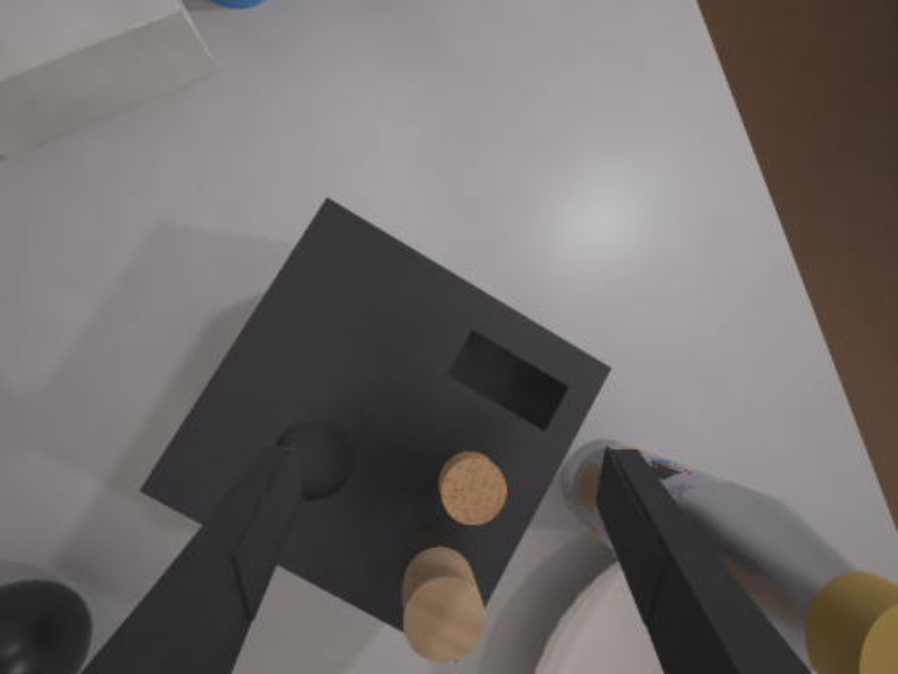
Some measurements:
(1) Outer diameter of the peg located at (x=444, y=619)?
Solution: approx. 2.5 centimeters
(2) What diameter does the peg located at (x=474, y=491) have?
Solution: approx. 2.2 centimeters
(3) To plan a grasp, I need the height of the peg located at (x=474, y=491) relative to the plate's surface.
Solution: approx. 1.1 centimeters
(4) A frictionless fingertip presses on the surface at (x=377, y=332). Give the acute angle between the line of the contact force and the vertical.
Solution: approx. 0°
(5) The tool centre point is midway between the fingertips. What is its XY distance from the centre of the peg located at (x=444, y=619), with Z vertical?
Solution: approx. 5.2 centimeters
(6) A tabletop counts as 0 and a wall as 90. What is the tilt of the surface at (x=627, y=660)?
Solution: approx. 0°
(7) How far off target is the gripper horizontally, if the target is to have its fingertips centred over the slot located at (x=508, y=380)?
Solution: approx. 3.4 centimeters
